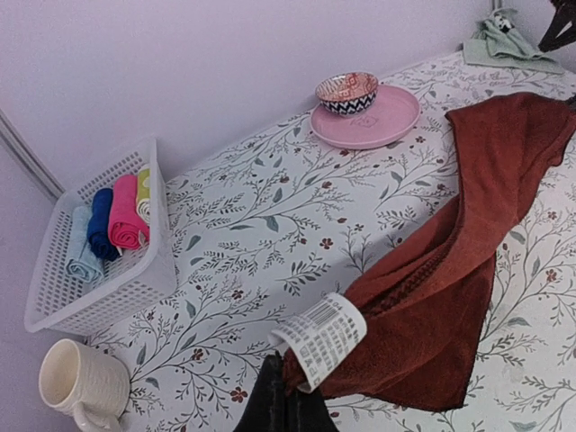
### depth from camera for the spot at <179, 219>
51.1 cm.

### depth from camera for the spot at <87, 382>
25.8 cm.

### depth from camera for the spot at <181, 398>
29.4 cm.

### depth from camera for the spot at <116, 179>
55.7 cm.

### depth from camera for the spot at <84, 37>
39.4 cm.

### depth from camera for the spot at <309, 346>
7.8 cm.

